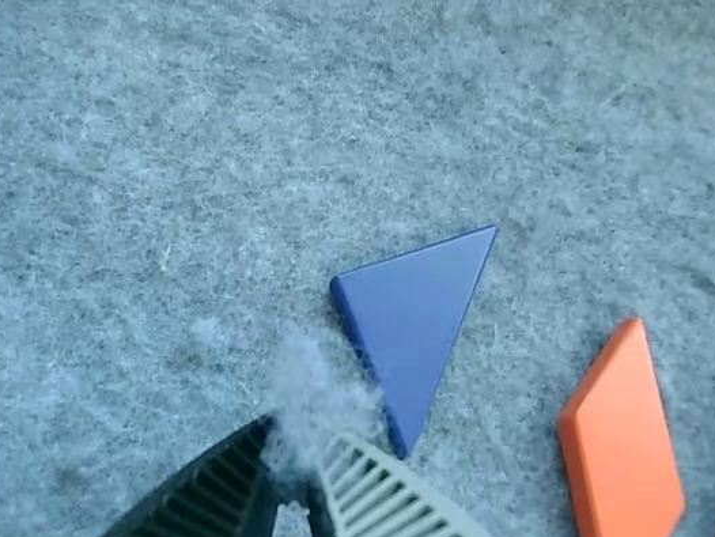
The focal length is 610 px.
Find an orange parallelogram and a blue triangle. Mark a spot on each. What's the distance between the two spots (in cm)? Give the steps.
Orange parallelogram: pixel (620, 469), depth ≈ 14.4 cm
Blue triangle: pixel (413, 320), depth ≈ 14.6 cm
Difference in the image plane ≈ 5.9 cm
Depth difference = 14.6 − 14.4 = 0.2 cm
Distance = √(difference in the image plane² + depth difference²) = √(5.9² + 0.2²) = 5.9 cm
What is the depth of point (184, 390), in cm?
14.2
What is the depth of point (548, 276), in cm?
16.2
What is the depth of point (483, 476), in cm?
14.7
